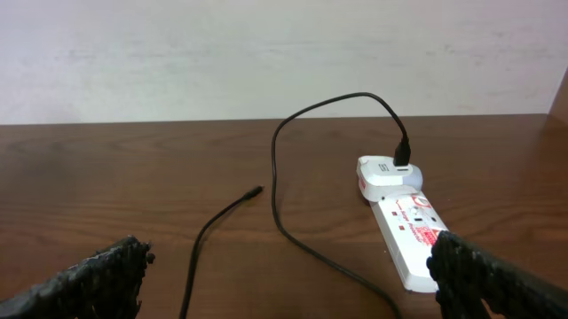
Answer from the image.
- Suppose the black plug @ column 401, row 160 and a cup placed at the exact middle of the image trade positions. Which way does the black plug travel, right or left?
= left
- Which way should a virtual pan shift the view, left or right, so that the black plug drifts toward the centre?
= right
- After mirroring the image left-to-right, on which side of the gripper, left or right, would the white adapter sit?
= left
- With y measured upward from the image's bottom edge, is the y of the white adapter greater than the y of the black plug?
= no
- If I add a logo on one half, which half makes it overlap the white adapter, left or right?
= right
